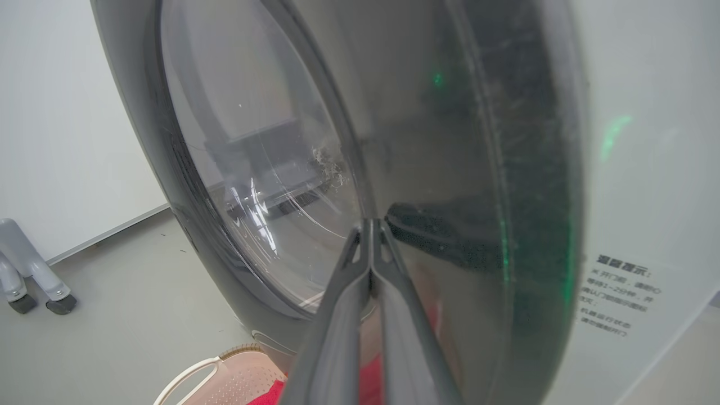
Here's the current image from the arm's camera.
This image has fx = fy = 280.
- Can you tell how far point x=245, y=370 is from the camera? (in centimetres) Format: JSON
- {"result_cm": 43.3}
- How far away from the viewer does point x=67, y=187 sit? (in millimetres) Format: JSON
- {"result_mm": 816}
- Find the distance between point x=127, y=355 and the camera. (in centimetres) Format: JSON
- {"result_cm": 58.7}
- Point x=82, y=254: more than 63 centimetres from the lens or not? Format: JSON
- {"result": true}
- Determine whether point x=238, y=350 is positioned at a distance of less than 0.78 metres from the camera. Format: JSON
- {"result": true}
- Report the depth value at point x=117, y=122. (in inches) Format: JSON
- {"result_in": 34.0}
